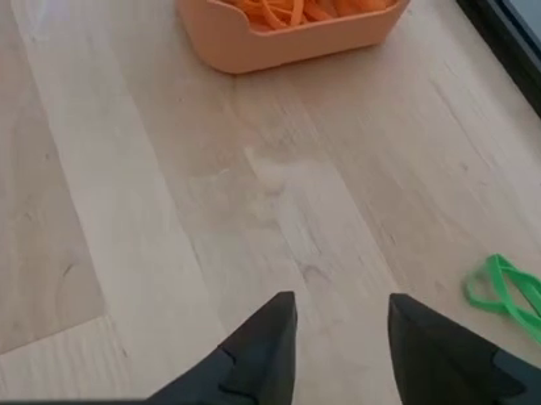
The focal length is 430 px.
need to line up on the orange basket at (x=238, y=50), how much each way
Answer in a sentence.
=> For a straight-on approach to the orange basket at (x=238, y=50), shift the end effector 4.7cm to the left and 7.0cm up.
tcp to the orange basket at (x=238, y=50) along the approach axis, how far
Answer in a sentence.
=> The approach depth from the fingertips to the orange basket at (x=238, y=50) is about 16.3cm.
